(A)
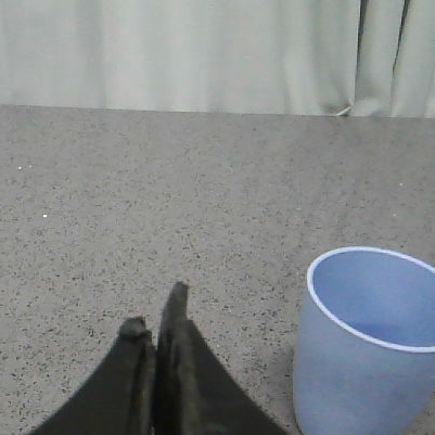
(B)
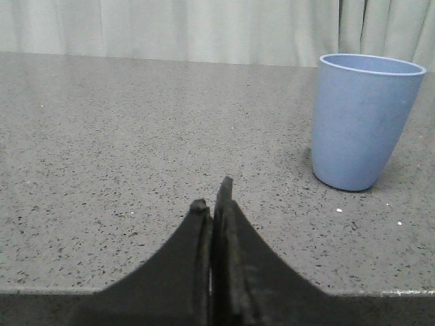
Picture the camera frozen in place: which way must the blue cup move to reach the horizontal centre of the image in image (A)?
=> Left
